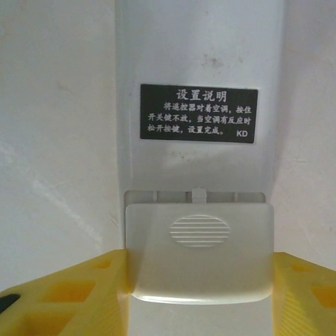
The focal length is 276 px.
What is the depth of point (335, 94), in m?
0.11
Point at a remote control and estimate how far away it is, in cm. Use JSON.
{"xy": [199, 70], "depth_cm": 8.5}
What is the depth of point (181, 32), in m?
0.09
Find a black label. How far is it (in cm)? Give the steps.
Position in the image: (199, 113)
Endpoints: (140, 111), (256, 116)
Span in the image = √((256 - 140)² + (116 - 111)²) = 116 px
Physical span ≈ 3.7 cm
Distance = focal length · physical span / span in the image = 276 · 3.7 / 116 = 8.8 cm
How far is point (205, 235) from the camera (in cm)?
8.7
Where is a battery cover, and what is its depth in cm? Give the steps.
Position in the image: (199, 252)
Endpoints: (129, 254), (273, 253)
Span in the image = √((273 - 129)² + (254 - 253)²) = 144 px
Physical span ≈ 4.6 cm
Distance = focal length · physical span / span in the image = 276 · 4.6 / 144 = 8.8 cm
